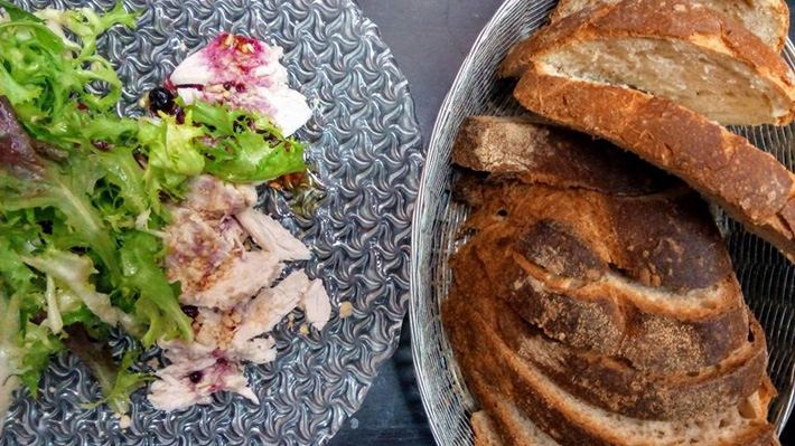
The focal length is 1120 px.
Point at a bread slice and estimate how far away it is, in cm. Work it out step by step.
Location: (551, 157)
Edges: (457, 136), (676, 181)
Size in the image = sqrt((676 - 457)^2 + (181 - 136)^2) = 224 px
Real size: about 11.5 cm
Depth = focal length * real size / size in the image = 1120 * 11.5 / 224 = 57.5 cm
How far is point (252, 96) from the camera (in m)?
0.58
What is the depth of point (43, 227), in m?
0.55
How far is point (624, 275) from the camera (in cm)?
57.2
